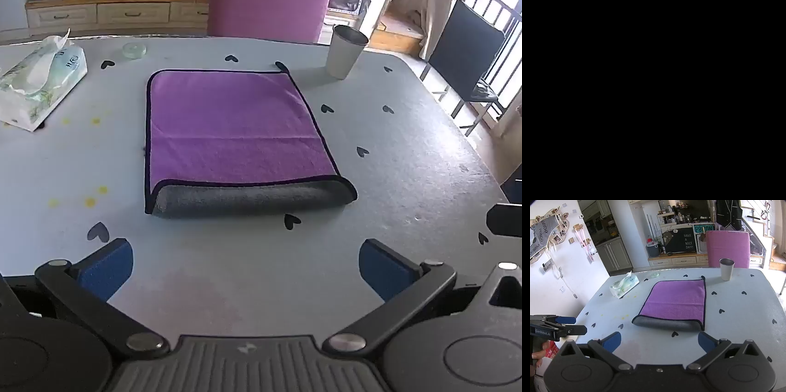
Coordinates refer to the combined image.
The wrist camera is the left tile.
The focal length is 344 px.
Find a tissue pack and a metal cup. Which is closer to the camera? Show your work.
Tissue pack: at (38, 84), depth ≈ 46.6 cm
Metal cup: at (346, 52), depth ≈ 68.6 cm
Comparison: 46.6 < 68.6
Closer: tissue pack
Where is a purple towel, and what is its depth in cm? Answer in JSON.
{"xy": [233, 126], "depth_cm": 56.7}
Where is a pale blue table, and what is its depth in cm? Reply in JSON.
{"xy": [17, 176], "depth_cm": 41.9}
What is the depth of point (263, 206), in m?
0.46
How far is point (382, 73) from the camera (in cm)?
81.6
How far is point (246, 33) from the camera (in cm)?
203.6
